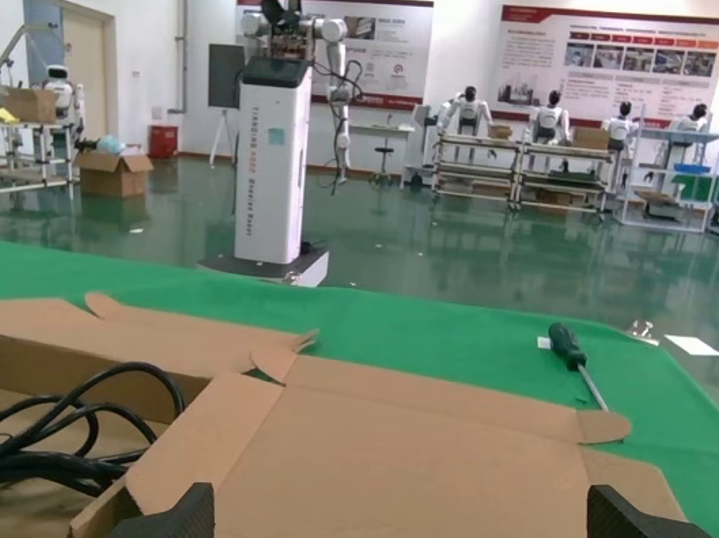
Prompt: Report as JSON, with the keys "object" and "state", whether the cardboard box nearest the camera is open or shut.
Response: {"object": "nearest cardboard box", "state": "open"}

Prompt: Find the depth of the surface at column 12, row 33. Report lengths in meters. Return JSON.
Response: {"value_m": 5.15}

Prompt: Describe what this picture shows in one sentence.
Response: A robotics workspace with an open cardboard box of black cables and a screwdriver on a green-covered table, and several robots standing in the room behind it.

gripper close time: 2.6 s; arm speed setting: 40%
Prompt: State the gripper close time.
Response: 2.6 s

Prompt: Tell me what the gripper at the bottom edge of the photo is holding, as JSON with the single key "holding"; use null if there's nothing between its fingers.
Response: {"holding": null}

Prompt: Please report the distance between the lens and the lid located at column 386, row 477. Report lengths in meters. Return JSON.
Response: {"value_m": 0.37}

